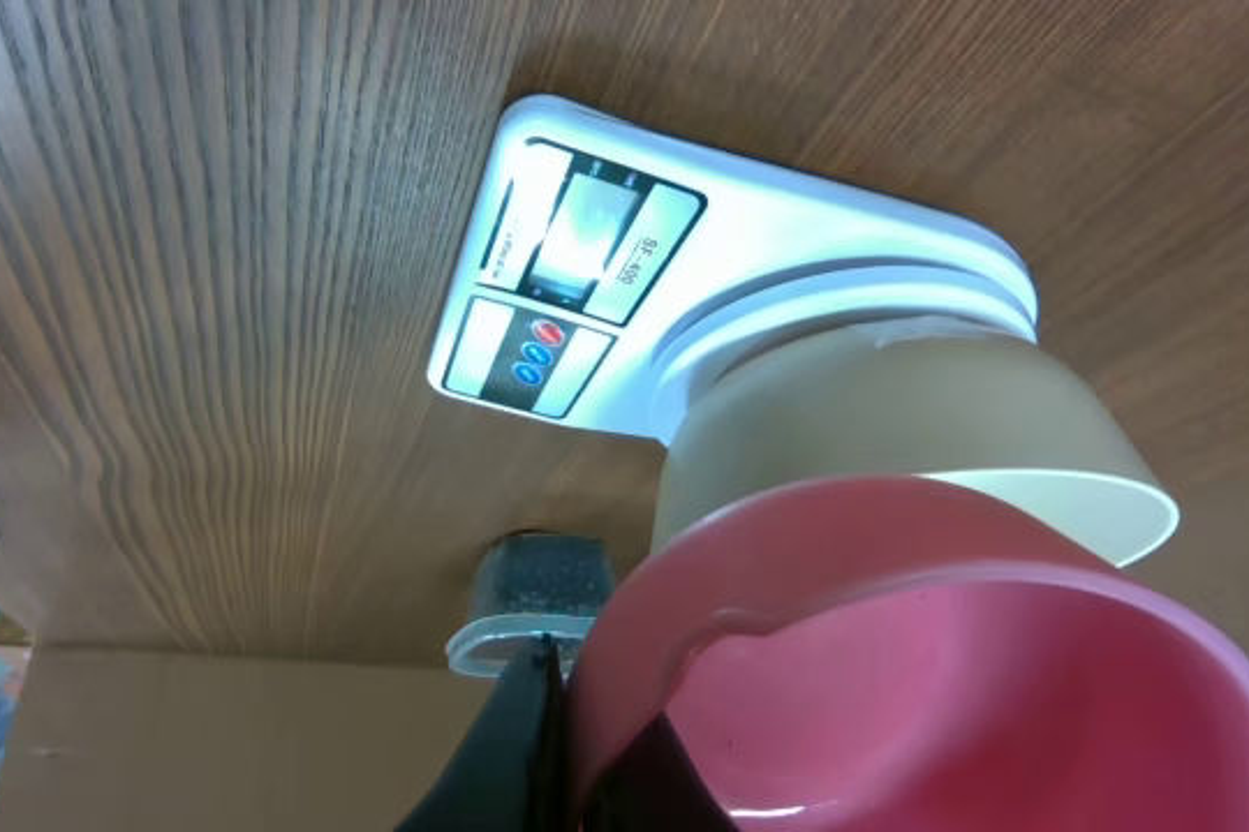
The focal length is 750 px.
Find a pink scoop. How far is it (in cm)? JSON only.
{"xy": [905, 662], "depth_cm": 10.3}
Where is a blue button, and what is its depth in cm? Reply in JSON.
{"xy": [535, 350], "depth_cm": 28.7}
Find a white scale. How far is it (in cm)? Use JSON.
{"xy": [662, 253], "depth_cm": 23.6}
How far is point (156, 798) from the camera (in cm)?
79.0
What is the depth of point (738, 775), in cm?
10.7
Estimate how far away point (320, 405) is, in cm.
36.3
